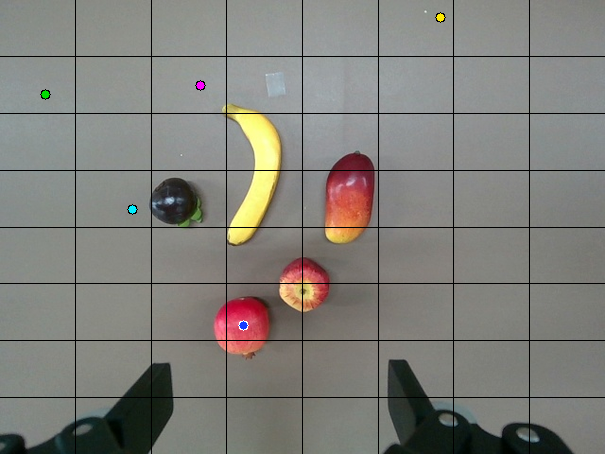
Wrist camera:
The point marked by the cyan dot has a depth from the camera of fifty-three centimetres.
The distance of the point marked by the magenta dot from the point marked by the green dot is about twenty-two centimetres.
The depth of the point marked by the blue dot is forty-nine centimetres.
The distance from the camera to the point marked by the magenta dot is forty-nine centimetres.
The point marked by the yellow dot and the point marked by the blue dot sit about forty-eight centimetres from each other.
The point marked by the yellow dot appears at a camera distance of forty-seven centimetres.
